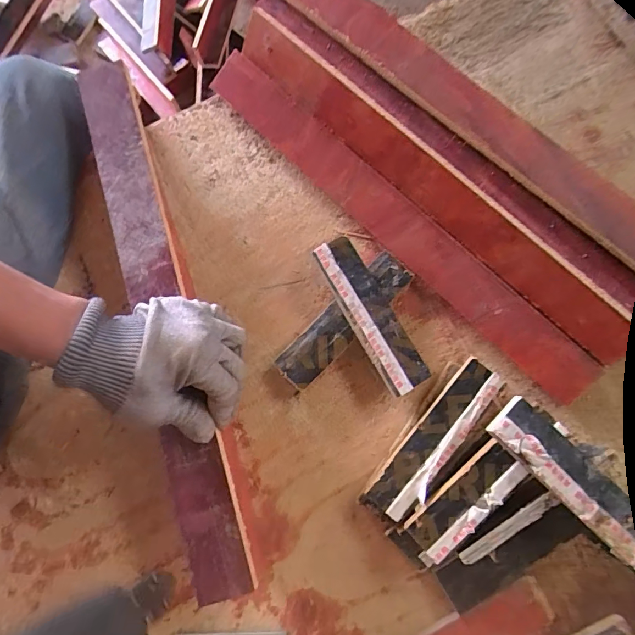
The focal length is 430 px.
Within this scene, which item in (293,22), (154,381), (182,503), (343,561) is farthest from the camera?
(293,22)

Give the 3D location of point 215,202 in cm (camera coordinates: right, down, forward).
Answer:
(-11.3, -12.7, 47.5)

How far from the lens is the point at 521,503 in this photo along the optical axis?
0.371 metres

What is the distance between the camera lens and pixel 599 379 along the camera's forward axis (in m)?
0.423

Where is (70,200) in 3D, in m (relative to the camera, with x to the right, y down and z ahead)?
(-0.265, -0.125, 0.462)

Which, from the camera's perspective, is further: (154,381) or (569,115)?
(569,115)

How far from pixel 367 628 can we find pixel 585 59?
0.644 meters

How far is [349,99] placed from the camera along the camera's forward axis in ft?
1.426

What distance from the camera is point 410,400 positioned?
42.8 cm

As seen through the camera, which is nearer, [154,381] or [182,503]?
[154,381]

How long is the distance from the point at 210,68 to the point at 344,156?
2.831ft

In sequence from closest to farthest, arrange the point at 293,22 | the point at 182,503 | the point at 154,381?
1. the point at 154,381
2. the point at 182,503
3. the point at 293,22

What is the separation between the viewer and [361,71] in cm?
44.3

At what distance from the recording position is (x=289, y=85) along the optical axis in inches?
18.20

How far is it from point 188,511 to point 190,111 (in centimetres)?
42.0

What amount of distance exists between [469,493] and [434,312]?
6.86 inches

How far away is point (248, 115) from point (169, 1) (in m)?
0.882

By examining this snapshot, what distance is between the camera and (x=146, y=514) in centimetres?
41.6

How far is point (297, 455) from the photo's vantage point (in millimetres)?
424

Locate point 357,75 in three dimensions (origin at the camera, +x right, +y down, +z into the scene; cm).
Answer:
(4.1, -25.0, 44.4)

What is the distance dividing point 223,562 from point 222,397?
136mm

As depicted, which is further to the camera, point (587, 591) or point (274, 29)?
point (274, 29)

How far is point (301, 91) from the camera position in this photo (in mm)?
457
